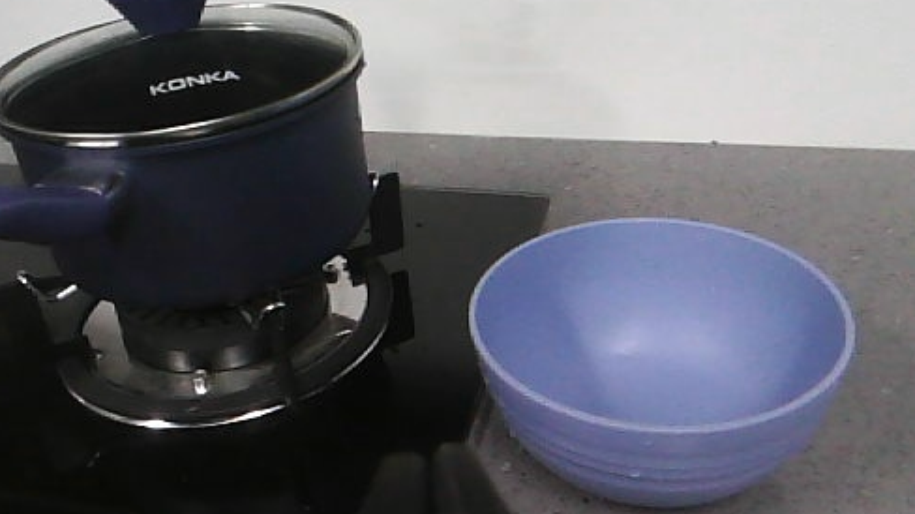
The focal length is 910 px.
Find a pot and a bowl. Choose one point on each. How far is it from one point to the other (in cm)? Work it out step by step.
Pot: pixel (186, 136), depth ≈ 36.4 cm
Bowl: pixel (664, 357), depth ≈ 43.5 cm
Offset in the image plane ≈ 22.8 cm
Depth offset = 43.5 - 36.4 = 7.1 cm
Distance = √(offset in the image plane² + depth offset²) = √(22.8² + 7.1²) = 23.9 cm
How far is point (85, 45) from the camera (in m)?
0.44
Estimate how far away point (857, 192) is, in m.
0.58
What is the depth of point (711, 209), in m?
0.58
